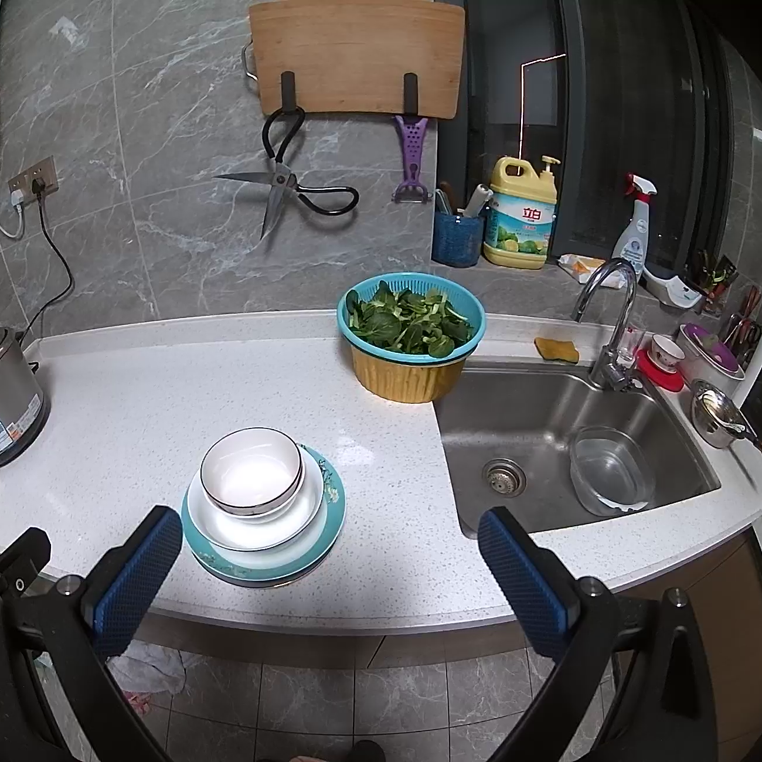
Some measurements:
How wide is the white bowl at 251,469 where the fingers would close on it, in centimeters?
11.6
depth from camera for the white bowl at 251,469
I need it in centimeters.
40.6
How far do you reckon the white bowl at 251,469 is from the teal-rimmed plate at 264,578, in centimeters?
12.5
